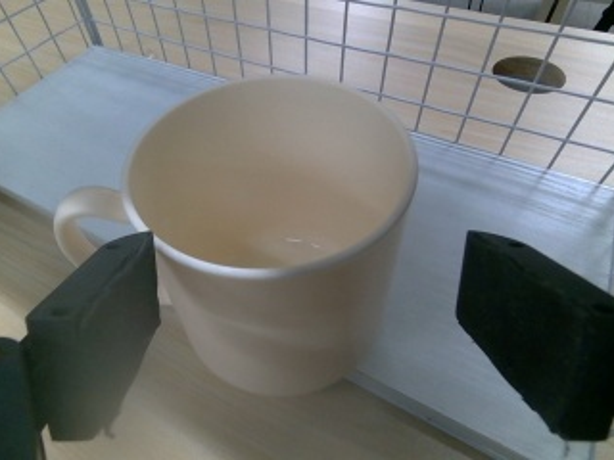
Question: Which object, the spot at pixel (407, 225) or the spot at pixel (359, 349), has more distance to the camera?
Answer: The spot at pixel (407, 225).

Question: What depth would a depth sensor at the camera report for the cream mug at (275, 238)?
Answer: 19.3 cm.

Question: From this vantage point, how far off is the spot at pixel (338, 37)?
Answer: 36.8 cm.

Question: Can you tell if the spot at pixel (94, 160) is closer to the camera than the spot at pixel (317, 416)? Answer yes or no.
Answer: No.

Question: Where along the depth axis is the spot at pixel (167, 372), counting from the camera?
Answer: 18.5 cm.

